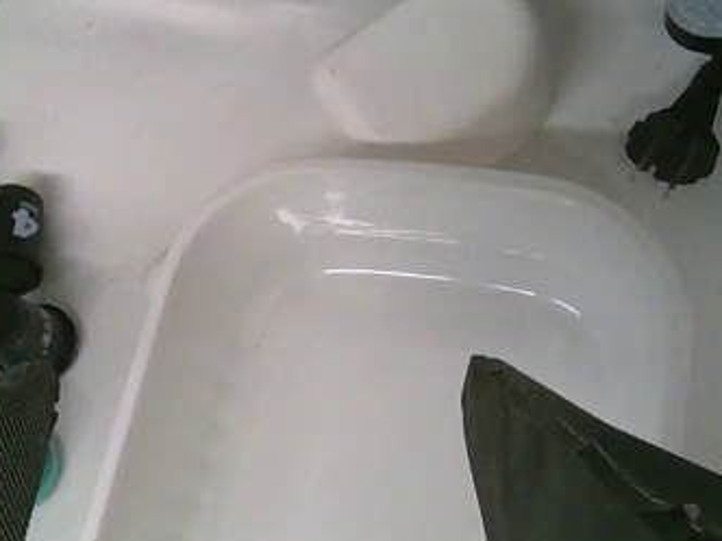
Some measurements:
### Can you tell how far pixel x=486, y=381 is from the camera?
14.2 cm

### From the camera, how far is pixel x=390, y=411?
31.5 cm

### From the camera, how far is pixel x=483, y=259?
33.0 cm

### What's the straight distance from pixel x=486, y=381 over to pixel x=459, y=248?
18.3 cm

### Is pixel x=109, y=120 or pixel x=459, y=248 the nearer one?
pixel x=459, y=248

